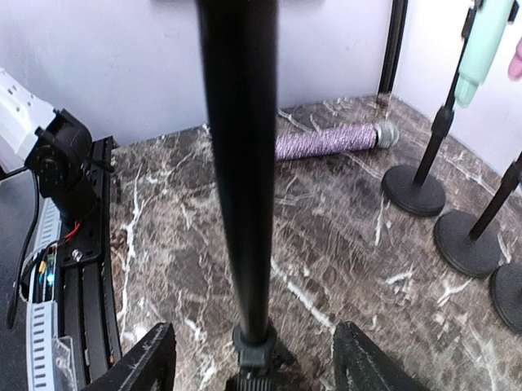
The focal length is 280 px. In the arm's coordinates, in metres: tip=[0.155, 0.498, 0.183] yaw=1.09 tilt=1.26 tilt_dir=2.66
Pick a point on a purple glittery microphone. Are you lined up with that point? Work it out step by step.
Purple glittery microphone: at (379, 134)
Spot straight below the gripper: (254, 390)
Gap right in the picture ≈ 0.217 m
Gap up in the picture ≈ 0.363 m
Picture right, in the arm's axes = (cos(yaw), sin(yaw)) = (cos(1.09), sin(1.09)) = (0.462, 0.887)
Picture up, in the arm's axes = (-sin(yaw), cos(yaw)) = (-0.887, 0.462)
Move = gap right · picture right + gap up · picture up = 0.217 · (0.462, 0.887) + 0.363 · (-0.887, 0.462) = (-0.222, 0.360) m
Goal = tip + move = (0.155, 0.498) + (-0.222, 0.360) = (-0.067, 0.858) m
Distance to move = √((-0.222)² + 0.360²) = 0.423 m
Lined up (within 0.02 m)? 0.423 ≥ 0.02, so no
